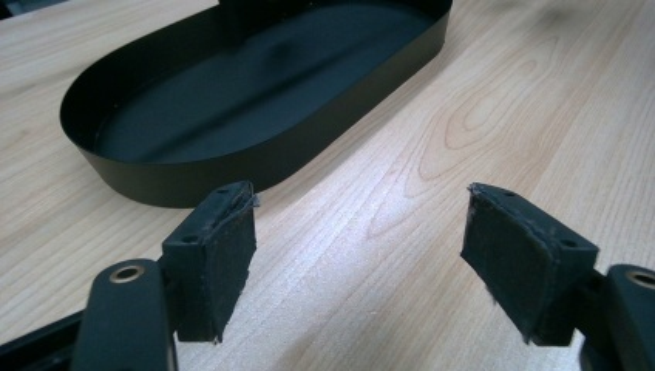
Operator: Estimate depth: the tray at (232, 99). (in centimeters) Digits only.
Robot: 22.6
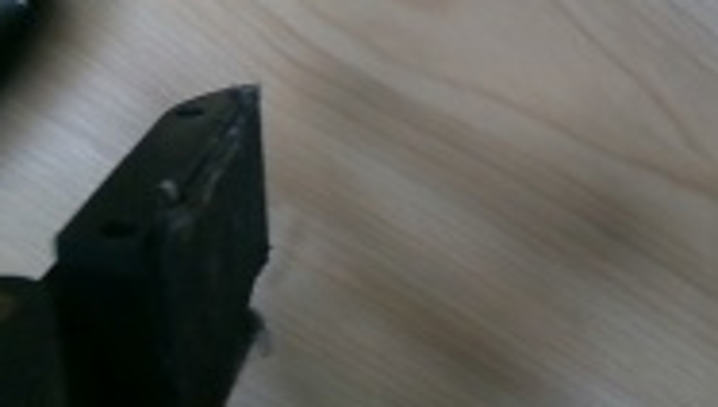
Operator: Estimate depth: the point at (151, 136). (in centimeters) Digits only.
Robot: 8.6
